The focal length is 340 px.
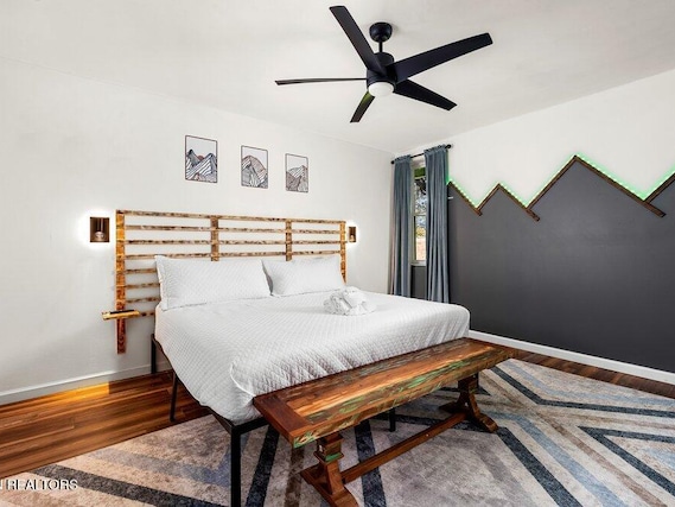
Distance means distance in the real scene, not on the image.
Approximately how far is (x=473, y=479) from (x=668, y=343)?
2387 mm

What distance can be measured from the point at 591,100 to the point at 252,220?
3581 millimetres

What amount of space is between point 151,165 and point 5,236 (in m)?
1.17

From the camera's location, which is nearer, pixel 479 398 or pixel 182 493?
pixel 182 493

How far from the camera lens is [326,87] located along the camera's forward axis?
303 centimetres

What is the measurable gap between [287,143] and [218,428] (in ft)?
9.94

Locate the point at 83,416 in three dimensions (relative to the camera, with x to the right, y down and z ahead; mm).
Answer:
(-1751, 1124, 2439)

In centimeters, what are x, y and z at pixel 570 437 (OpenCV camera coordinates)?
(141, 111, 201)

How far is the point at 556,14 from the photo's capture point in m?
2.06

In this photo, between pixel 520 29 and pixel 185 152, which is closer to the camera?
pixel 520 29

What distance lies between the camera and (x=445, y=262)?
4379 mm

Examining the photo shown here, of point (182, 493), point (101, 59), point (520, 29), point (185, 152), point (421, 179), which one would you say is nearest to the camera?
point (182, 493)

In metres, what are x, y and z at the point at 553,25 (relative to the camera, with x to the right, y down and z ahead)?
(1.40, -1.48, 2.16)

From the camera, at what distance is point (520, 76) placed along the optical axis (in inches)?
111

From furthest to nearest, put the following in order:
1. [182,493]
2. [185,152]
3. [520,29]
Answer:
[185,152]
[520,29]
[182,493]

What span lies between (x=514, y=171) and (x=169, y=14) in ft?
11.5

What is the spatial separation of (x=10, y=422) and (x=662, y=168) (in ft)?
17.3

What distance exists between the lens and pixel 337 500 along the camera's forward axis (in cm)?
149

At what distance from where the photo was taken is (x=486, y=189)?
4.06 metres

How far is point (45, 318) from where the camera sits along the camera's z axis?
2797 millimetres

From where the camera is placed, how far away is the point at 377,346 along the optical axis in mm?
2068

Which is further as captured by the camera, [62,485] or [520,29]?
[520,29]

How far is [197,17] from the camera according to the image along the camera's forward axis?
7.05 ft
